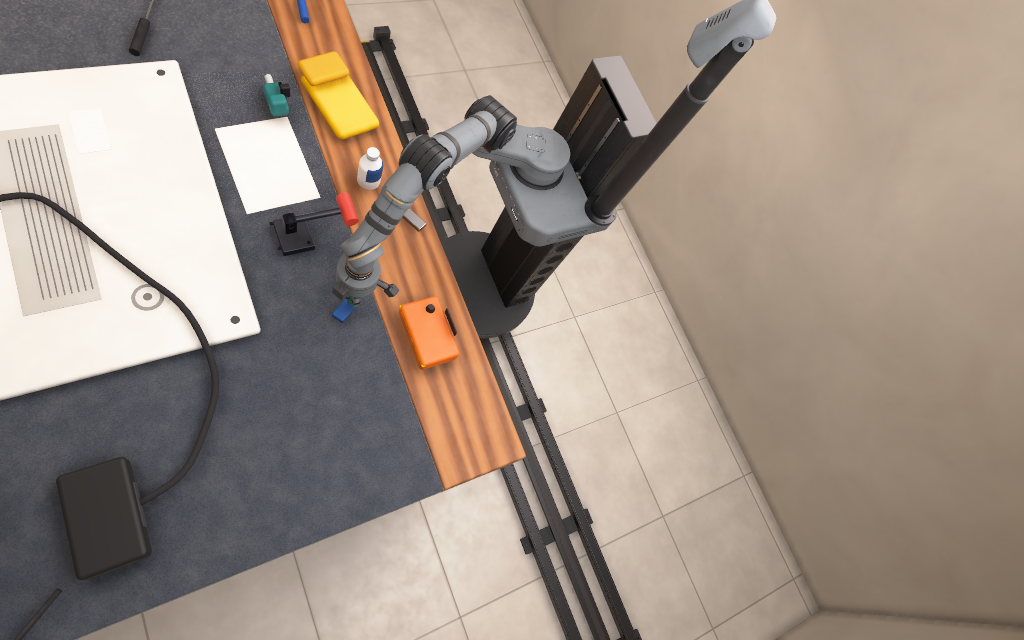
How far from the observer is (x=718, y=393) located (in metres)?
2.76

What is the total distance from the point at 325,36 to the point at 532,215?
3.170 feet

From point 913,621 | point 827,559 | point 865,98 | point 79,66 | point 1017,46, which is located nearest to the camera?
point 1017,46

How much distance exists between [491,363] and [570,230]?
1.00m

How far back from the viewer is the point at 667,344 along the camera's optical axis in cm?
280.6

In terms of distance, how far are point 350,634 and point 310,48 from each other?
6.153 ft

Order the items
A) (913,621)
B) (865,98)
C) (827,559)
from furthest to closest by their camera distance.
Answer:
(827,559) → (913,621) → (865,98)

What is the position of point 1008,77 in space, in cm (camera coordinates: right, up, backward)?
(121.7, 59.4, -151.1)

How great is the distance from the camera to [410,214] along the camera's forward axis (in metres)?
1.79

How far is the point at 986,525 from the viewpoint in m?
1.85

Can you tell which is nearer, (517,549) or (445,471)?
(445,471)

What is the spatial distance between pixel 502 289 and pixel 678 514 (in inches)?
46.32

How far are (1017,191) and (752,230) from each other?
0.87 metres

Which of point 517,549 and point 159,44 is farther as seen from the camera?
point 517,549

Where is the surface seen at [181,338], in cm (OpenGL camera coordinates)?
(-78.8, -4.4, -147.0)

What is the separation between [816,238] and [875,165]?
315 mm

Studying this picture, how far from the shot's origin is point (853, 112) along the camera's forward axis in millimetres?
1877

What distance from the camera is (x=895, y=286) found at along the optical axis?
6.247 ft

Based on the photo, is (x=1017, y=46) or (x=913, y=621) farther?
(x=913, y=621)

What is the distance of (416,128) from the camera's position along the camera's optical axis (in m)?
2.77

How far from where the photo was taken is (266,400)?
149.9 centimetres

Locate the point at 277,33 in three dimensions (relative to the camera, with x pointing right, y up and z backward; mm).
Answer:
(-718, 877, -1889)

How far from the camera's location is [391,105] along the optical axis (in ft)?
9.15
